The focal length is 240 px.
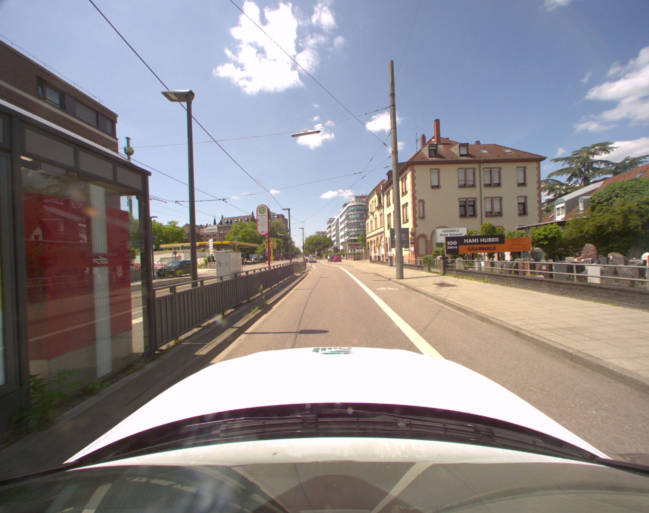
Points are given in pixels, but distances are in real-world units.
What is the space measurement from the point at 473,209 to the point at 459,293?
23.9 m

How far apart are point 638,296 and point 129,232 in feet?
30.9

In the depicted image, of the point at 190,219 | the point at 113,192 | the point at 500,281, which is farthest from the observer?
the point at 500,281

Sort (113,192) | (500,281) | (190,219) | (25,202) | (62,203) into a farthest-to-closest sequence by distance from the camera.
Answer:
(500,281)
(190,219)
(113,192)
(62,203)
(25,202)

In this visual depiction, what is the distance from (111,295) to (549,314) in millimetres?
7682

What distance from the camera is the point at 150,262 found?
340 cm

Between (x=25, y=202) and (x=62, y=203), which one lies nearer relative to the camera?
(x=25, y=202)

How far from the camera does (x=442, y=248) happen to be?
16196 mm

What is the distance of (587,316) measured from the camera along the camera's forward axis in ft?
15.9

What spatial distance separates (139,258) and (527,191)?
116 feet

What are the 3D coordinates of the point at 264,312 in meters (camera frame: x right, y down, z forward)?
(-1.72, 1.50, 6.41)

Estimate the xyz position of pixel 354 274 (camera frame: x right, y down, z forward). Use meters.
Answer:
(2.05, 1.47, 19.12)

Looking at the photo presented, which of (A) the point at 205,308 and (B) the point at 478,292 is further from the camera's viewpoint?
(B) the point at 478,292

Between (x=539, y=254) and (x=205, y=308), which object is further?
(x=539, y=254)

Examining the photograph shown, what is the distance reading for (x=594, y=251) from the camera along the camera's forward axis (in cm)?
1308

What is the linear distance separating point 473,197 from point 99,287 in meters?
31.5

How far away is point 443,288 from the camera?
9.46m

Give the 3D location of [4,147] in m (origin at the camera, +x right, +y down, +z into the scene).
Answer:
(-2.57, -0.84, 1.93)

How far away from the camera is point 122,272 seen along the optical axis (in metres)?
3.05

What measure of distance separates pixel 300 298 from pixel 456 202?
25.0 metres

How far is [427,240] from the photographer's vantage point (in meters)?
27.1

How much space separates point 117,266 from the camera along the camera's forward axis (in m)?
2.98

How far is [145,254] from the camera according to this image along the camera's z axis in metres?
3.37
